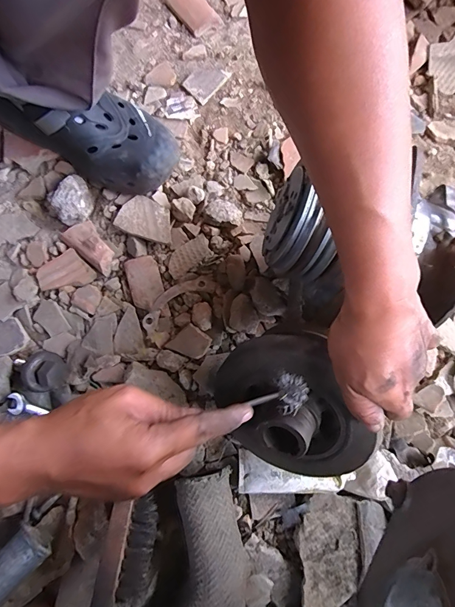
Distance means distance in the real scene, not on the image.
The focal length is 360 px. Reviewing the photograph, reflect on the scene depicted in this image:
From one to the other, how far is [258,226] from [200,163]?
0.417 feet

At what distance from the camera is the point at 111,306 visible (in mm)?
468

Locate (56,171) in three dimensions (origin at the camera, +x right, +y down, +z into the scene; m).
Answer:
(-0.244, -0.188, 0.507)

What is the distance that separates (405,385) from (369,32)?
21.9cm

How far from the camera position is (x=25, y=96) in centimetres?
38.8

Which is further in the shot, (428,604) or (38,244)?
(38,244)

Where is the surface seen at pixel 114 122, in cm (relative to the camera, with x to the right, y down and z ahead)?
(-14.7, -23.5, 46.1)

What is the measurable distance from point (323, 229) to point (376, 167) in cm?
12.5

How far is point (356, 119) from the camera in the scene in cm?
18.5

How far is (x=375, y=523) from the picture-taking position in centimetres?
39.2

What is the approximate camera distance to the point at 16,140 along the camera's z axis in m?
0.495

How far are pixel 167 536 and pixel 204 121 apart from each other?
0.550 metres

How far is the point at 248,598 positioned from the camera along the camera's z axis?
0.376 m

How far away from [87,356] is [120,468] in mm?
254

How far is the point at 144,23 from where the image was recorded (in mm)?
562

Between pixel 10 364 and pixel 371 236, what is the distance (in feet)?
1.438

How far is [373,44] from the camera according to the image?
0.170 m

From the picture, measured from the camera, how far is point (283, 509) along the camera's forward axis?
0.407 meters

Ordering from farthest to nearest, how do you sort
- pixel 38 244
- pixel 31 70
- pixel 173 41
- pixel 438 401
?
pixel 173 41 → pixel 38 244 → pixel 438 401 → pixel 31 70

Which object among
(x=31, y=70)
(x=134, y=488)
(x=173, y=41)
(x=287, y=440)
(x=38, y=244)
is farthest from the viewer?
(x=173, y=41)

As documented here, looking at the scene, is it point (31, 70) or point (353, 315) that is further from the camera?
point (31, 70)

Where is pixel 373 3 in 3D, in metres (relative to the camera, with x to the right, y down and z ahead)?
(0.067, -0.137, 0.162)
